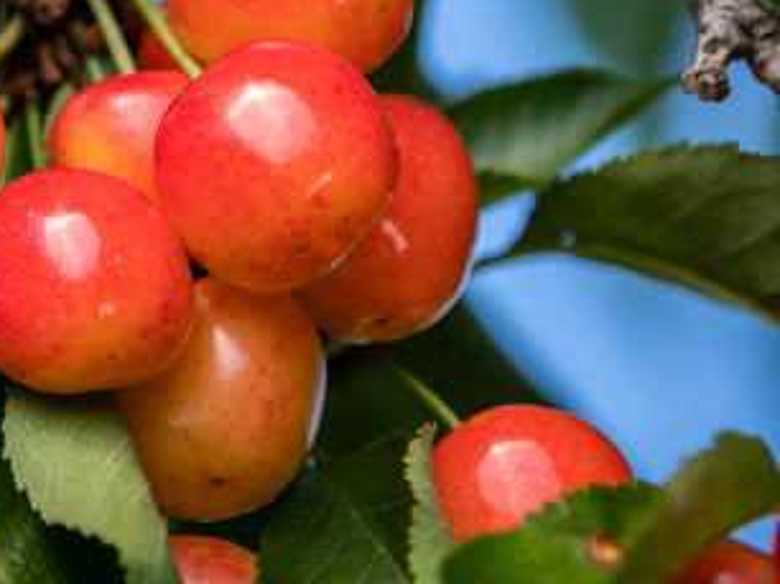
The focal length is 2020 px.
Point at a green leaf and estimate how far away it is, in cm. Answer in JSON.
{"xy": [544, 123], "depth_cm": 24.5}
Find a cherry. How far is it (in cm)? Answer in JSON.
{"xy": [274, 164], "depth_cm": 18.1}
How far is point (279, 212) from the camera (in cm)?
18.1
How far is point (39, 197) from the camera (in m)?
0.18
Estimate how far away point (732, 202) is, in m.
0.22
